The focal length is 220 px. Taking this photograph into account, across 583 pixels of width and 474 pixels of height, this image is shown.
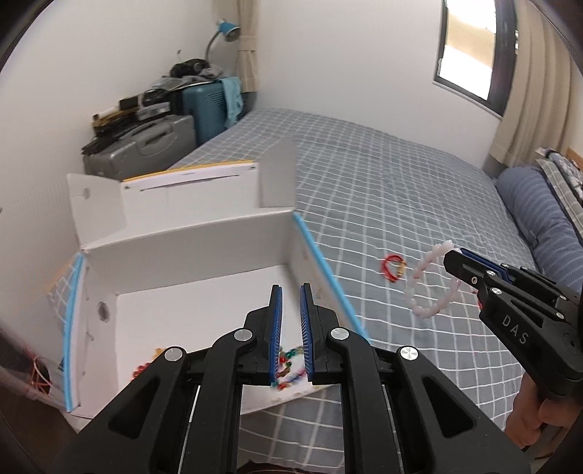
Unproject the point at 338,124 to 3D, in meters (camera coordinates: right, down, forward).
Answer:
(0.248, -0.593, 1.029)

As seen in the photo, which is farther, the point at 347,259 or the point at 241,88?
the point at 241,88

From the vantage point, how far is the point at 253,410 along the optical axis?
22.3 centimetres

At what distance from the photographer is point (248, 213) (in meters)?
0.304

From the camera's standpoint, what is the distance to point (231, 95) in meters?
0.902

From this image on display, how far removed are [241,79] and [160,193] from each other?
34.78 inches

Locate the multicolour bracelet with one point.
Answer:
[286, 367]

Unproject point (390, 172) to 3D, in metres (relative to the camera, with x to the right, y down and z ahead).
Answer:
(0.398, -0.267, 0.800)

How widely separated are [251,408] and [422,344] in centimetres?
28.8

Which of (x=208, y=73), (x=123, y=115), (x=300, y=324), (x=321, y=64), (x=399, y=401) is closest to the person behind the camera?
(x=399, y=401)

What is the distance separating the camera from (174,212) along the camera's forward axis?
0.463 metres

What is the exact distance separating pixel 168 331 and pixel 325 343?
306 millimetres

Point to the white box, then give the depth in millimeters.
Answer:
(190, 233), 282 millimeters

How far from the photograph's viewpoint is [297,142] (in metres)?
0.911

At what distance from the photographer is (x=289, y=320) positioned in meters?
0.325

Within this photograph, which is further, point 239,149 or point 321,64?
point 321,64

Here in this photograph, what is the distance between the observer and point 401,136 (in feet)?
3.400

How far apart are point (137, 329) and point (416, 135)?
138.5 cm

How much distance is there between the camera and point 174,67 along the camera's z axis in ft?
2.293
